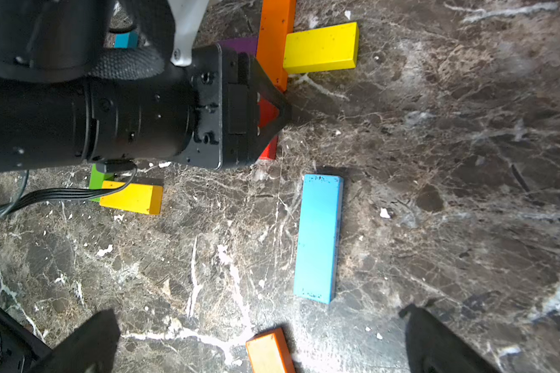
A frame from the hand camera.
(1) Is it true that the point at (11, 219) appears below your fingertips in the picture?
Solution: No.
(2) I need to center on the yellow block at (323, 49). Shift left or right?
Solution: I'm going with right.
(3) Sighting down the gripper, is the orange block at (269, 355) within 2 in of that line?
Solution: No
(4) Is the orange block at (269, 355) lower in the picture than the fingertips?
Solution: Yes.
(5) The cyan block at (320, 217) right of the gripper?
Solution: Yes
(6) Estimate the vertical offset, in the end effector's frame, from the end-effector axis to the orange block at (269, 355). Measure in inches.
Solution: Go 5 in down.
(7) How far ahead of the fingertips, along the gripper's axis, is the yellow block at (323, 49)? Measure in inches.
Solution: Approx. 7 in.
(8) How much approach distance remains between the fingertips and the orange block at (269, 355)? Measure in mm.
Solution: 71 mm ahead.
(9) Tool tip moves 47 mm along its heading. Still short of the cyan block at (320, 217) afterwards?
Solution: Yes
